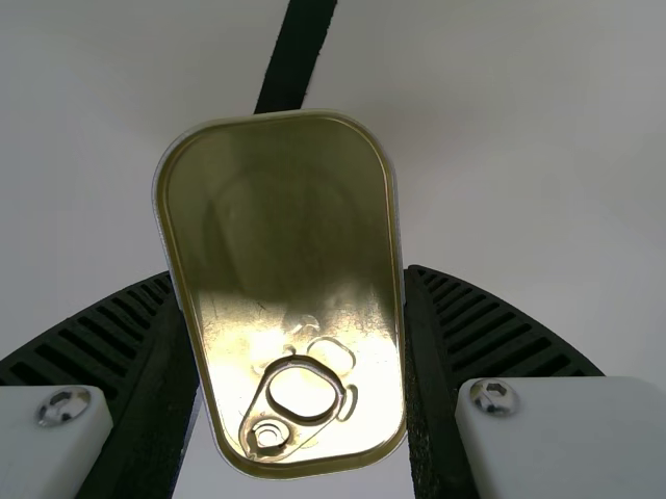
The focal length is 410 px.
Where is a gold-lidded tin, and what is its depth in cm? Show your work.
Location: (276, 213)
Endpoints: (263, 114), (314, 474)
Apparent size = √((314 - 263)² + (474 - 114)²) = 364 px
True size ≈ 9.1 cm
Depth = focal length · true size / apparent size = 410 · 9.1 / 364 = 10.2 cm
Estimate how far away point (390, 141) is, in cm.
18.8
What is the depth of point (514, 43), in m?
0.183
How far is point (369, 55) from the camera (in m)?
0.179
